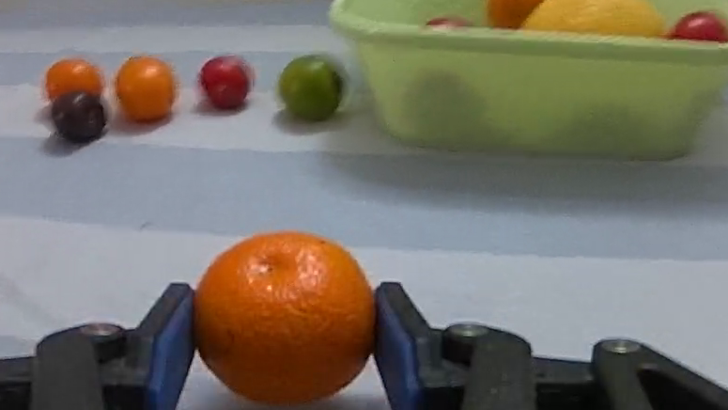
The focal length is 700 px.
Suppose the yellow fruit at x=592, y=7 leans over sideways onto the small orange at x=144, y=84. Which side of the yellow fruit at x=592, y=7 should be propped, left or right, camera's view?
left
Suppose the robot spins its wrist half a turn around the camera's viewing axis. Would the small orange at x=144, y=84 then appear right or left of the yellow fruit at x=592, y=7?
right
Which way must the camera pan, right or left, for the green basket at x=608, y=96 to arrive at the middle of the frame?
right
